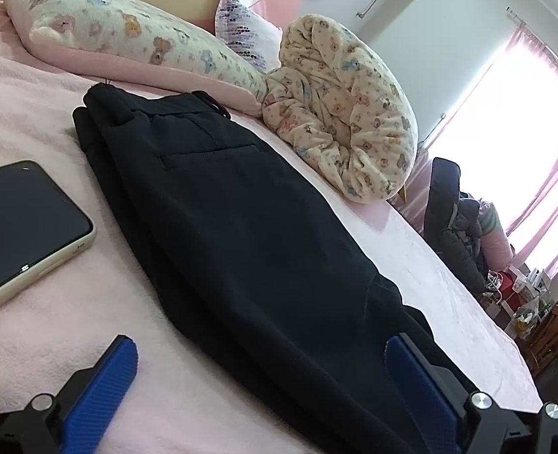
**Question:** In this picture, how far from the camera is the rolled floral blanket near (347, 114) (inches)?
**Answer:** 28

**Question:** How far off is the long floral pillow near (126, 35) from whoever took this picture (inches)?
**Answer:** 11

